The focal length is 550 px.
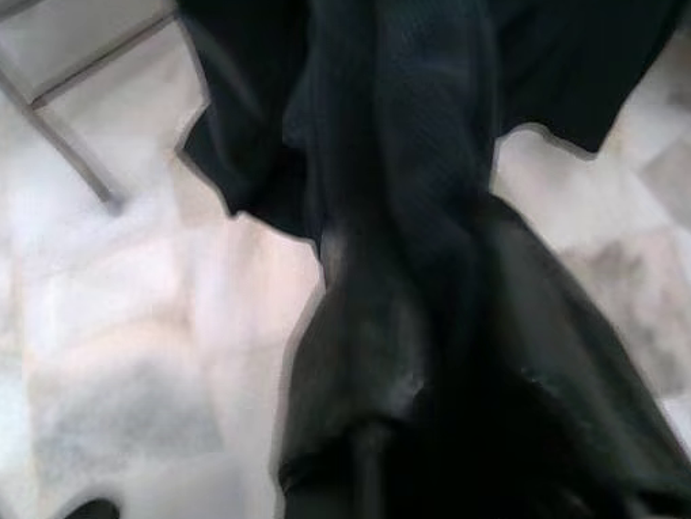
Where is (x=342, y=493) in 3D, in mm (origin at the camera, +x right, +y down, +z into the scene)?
(0, 30, 71)

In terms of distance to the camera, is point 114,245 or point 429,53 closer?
point 429,53

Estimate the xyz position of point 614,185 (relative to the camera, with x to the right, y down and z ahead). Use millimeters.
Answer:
(489, -134, 978)

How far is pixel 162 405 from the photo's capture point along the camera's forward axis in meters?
0.821

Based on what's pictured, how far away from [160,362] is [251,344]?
13.8 cm

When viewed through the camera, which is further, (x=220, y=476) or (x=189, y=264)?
(x=189, y=264)

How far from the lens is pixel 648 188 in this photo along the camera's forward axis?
0.978m

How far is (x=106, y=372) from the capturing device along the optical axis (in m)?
0.847

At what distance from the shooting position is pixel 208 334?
0.884 meters

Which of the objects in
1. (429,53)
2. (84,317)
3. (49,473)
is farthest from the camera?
(84,317)

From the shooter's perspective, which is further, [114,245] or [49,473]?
[114,245]

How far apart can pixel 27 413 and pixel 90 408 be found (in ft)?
0.276

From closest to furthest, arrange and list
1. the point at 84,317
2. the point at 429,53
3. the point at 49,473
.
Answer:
the point at 429,53 → the point at 49,473 → the point at 84,317

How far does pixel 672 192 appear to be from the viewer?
973 millimetres

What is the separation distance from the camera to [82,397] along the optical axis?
82.7 cm

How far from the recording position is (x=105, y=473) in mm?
764

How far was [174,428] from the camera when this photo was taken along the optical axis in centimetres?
80.2

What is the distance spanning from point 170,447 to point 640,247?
32.00 inches

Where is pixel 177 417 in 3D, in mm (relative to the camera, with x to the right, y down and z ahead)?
(-242, 229, 811)

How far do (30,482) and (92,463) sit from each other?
0.077 metres

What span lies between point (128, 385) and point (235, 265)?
0.834ft

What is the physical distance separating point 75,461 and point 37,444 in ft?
0.200

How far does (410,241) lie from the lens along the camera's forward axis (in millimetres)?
64
